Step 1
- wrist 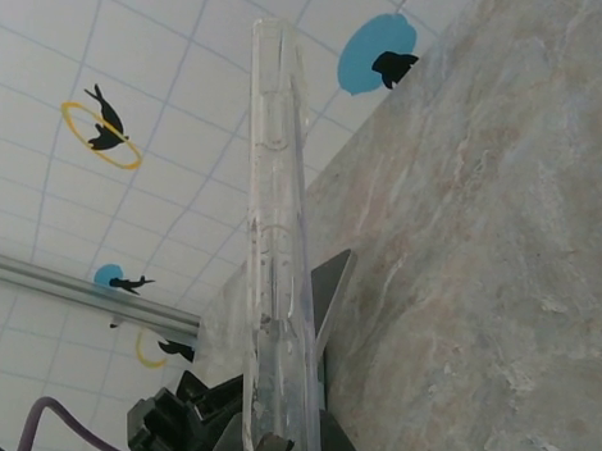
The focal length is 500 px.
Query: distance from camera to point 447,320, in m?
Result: 0.311
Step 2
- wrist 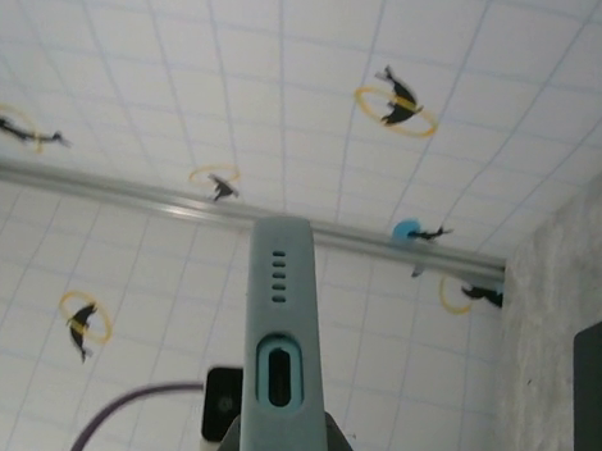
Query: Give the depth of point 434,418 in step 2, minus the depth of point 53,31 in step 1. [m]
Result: 0.298
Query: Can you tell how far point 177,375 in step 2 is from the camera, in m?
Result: 0.792
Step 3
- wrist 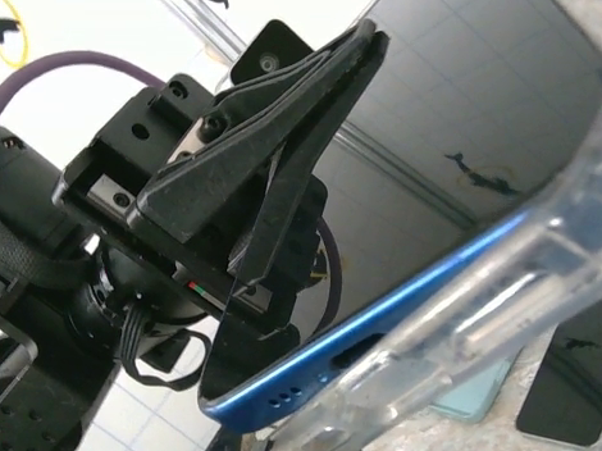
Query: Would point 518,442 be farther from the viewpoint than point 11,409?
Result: yes
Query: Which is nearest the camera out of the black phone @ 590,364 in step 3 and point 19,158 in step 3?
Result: point 19,158 in step 3
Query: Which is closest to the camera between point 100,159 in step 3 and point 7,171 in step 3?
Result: point 100,159 in step 3
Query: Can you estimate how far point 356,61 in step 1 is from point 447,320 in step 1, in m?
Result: 0.289
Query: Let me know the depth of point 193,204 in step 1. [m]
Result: 0.657
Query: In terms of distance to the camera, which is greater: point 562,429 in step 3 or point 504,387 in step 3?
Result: point 504,387 in step 3
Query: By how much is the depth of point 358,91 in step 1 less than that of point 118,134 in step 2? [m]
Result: 0.233
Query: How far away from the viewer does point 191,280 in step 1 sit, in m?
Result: 0.794
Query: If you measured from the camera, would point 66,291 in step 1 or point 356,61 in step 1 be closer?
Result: point 356,61 in step 1
